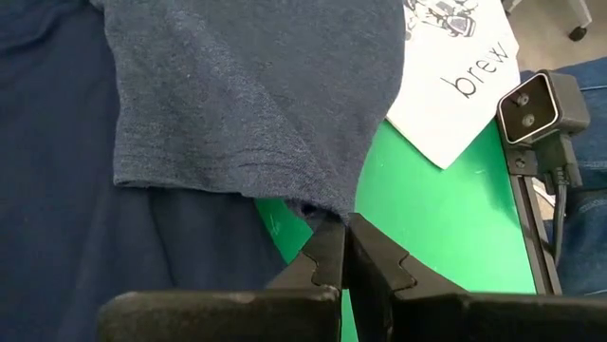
Prompt: Which one is less deep in the scene, the point at (538,60) or the point at (285,227)?
Response: Looks like the point at (285,227).

Prompt: Which one is less deep in the scene, the point at (107,314) or the point at (547,152)?
Response: Looks like the point at (107,314).

Prompt: Which one is less deep in the scene, the point at (438,233) or the point at (545,17)?
Response: Looks like the point at (438,233).

Prompt: what depth is the point at (192,179) at
Response: About 0.173 metres from the camera.

Prompt: The point at (545,17) and the point at (438,233): distance?
Response: roughly 2.005 metres

Prompt: Distance, the point at (547,152) to the point at (192,179)?
Response: ~0.243 metres

